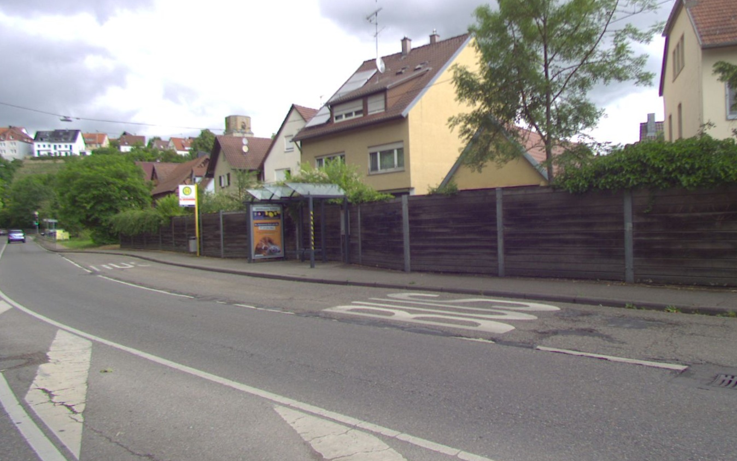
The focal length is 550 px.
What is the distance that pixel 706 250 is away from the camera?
9.70 meters

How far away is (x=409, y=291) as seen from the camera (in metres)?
12.1

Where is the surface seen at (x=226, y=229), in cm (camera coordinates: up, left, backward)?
(3, 623, -2466)

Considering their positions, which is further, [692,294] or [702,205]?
[702,205]

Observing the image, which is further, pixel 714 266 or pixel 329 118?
pixel 329 118

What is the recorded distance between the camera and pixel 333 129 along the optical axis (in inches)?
1246

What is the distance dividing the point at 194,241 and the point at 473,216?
1781 centimetres

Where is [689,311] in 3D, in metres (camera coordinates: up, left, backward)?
(-1.23, -4.99, -8.12)

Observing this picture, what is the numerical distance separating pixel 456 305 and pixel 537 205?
142 inches

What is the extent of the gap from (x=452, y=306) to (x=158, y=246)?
29429mm

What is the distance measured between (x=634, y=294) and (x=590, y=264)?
6.66 feet

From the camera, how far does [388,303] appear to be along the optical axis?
35.0 feet

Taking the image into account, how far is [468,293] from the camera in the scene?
36.3 feet

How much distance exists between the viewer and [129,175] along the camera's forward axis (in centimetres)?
4458

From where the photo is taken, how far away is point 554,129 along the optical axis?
1192cm

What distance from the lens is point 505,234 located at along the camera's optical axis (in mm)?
12708

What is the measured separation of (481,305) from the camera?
969 centimetres

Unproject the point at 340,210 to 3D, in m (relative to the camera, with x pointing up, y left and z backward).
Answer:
(0.68, 0.97, -19.39)

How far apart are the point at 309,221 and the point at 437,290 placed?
404 inches

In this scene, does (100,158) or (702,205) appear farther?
(100,158)

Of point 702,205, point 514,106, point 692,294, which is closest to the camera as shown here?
point 692,294

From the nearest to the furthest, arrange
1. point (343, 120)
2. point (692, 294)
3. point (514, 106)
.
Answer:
point (692, 294)
point (514, 106)
point (343, 120)

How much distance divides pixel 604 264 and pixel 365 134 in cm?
2056
